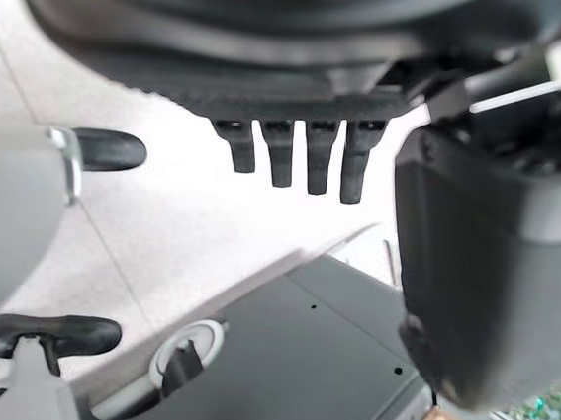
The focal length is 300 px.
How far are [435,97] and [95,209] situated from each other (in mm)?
539

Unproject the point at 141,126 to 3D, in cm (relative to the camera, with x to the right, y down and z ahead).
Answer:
(-22.1, -13.4, 50.6)

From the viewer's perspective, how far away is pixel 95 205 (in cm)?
49.5

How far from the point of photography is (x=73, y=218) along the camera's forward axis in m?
0.485

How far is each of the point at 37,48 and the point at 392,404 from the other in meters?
0.636

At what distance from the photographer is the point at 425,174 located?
0.236ft

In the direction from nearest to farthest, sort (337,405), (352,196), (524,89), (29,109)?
(524,89), (352,196), (337,405), (29,109)

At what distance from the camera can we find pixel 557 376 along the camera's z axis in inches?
3.10

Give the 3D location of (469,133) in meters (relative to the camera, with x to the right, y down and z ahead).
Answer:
(0.040, -0.016, 0.063)

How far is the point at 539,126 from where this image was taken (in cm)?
6.1

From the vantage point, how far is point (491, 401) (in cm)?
8.0

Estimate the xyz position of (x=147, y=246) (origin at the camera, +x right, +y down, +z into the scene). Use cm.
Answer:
(-22.9, 6.3, 54.1)

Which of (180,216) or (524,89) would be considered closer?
(524,89)

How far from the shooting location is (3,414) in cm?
30.9

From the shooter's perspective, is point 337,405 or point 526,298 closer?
point 526,298

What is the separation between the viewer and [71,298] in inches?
19.77

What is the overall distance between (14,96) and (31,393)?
37.2cm

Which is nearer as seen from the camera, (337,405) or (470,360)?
(470,360)

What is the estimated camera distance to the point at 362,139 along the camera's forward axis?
114mm

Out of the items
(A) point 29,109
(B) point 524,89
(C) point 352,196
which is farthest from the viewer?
(A) point 29,109

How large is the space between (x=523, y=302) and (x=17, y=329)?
60.8 centimetres

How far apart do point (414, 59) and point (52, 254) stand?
0.568 metres

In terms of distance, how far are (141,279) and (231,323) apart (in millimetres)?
175
